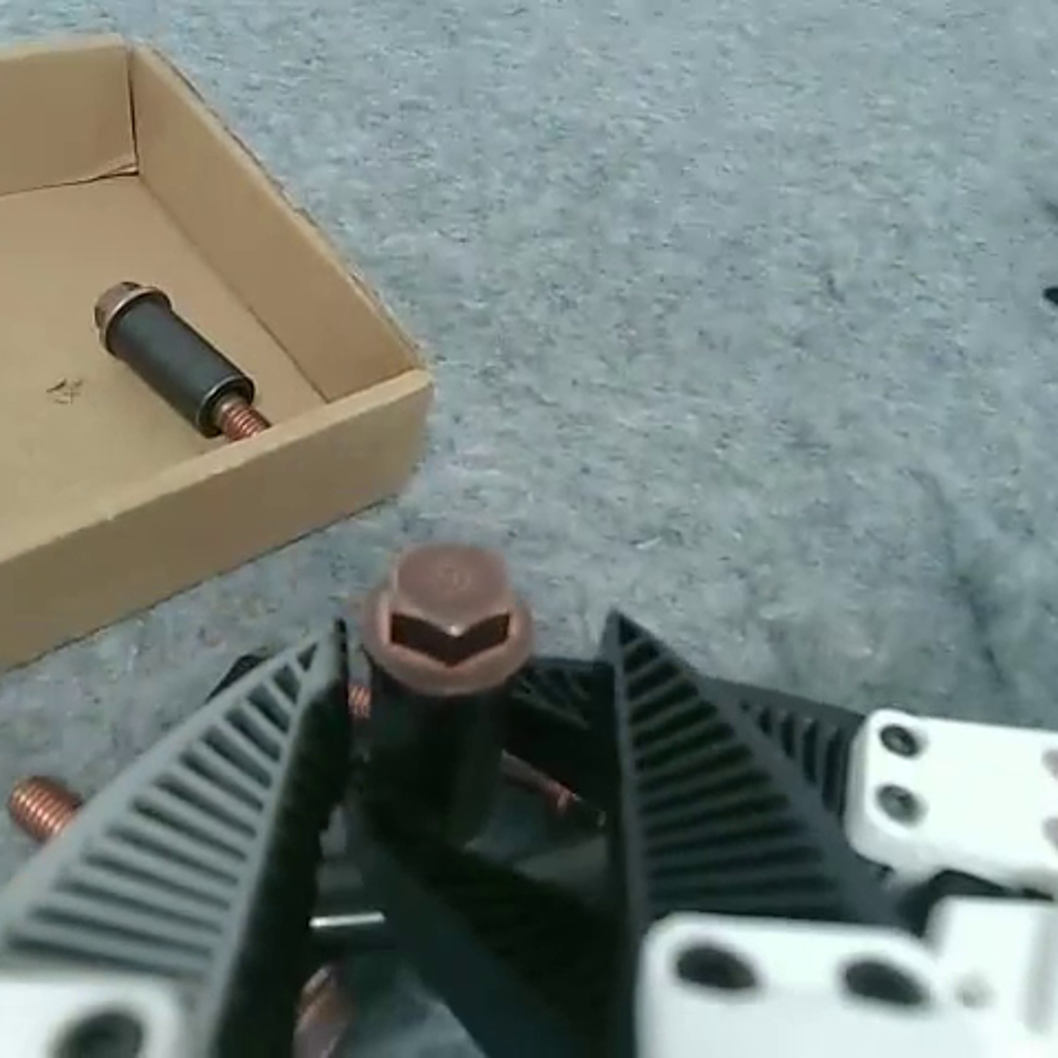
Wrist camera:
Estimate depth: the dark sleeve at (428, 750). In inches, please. 4.5
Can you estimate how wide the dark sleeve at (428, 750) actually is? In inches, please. 0.6
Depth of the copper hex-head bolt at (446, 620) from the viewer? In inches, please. 4.2
